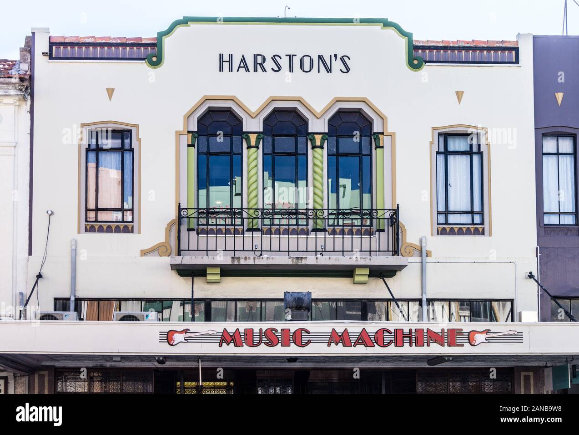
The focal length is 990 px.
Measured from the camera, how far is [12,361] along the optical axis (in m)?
19.8

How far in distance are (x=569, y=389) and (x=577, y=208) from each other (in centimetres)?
411

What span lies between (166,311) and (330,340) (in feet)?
15.2

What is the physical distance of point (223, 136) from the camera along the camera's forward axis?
890 inches

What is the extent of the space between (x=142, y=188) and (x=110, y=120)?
5.62 ft

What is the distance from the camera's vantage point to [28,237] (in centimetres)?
2176

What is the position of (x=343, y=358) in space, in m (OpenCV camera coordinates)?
(1.10, 2.89, 20.24)

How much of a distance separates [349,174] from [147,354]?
6.63m

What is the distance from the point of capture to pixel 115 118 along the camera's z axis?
22200mm

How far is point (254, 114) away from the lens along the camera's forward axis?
22421 mm

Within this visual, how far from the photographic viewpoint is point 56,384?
2151cm

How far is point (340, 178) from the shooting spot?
22595 millimetres

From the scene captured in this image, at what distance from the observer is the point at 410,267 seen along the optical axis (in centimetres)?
2216

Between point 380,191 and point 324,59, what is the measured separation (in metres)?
3.28

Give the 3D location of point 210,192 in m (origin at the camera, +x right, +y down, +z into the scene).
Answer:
(-1.79, -0.57, 22.44)

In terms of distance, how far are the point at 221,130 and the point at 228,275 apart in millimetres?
3370

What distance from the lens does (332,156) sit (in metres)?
22.7

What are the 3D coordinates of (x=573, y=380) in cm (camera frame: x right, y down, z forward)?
(593, 339, 2057)
